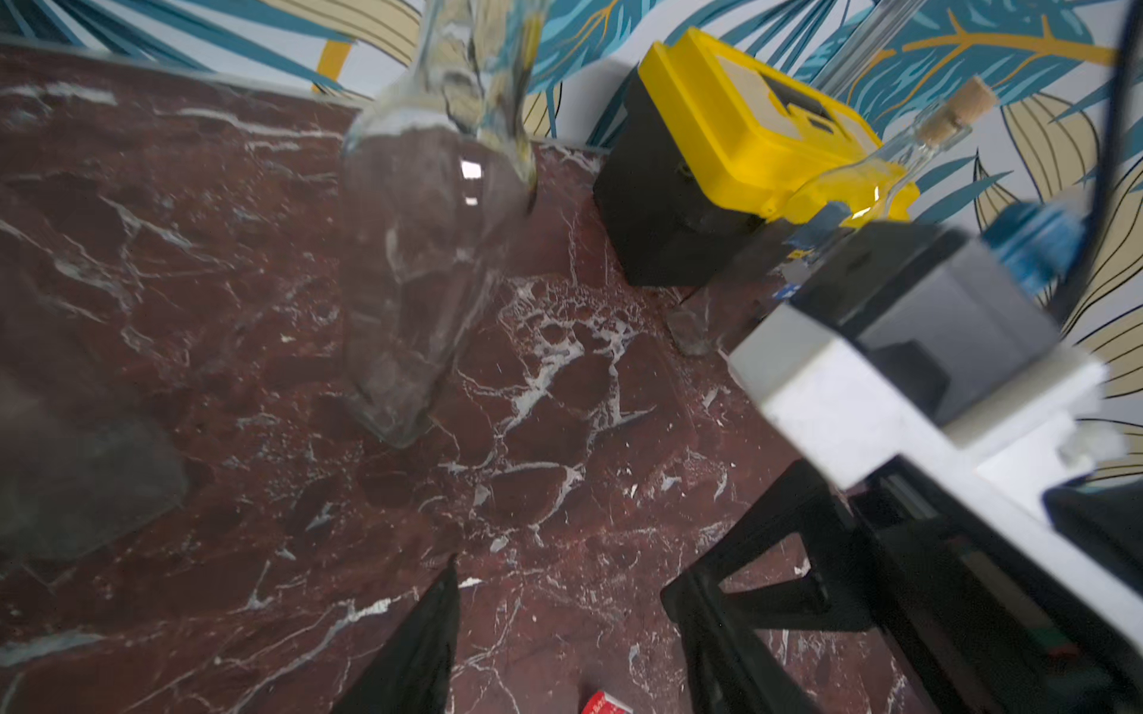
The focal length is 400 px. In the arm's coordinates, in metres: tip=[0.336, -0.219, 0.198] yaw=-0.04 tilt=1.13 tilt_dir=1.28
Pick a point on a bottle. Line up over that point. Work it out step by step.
Bottle: at (863, 184)
Going straight down, the gripper lands at: (424, 619)
Offset right in the picture ≈ 0.218 m
Offset up in the picture ≈ 0.245 m
Picture right, in the arm's axes = (cos(yaw), sin(yaw)) = (cos(-0.04), sin(-0.04)) = (0.999, -0.040)
Picture up, in the arm's axes = (-sin(yaw), cos(yaw)) = (0.040, 0.999)
Move = offset right × picture right + offset up × picture up = 0.218 × (0.999, -0.040) + 0.245 × (0.040, 0.999) = (0.228, 0.236) m
New position = tip + move = (0.336, -0.219) + (0.228, 0.236) = (0.564, 0.017) m
Length of the move = √(0.228² + 0.236²) = 0.328 m
Lined up before moving (within 0.02 m)? 0.328 ≥ 0.02, so no
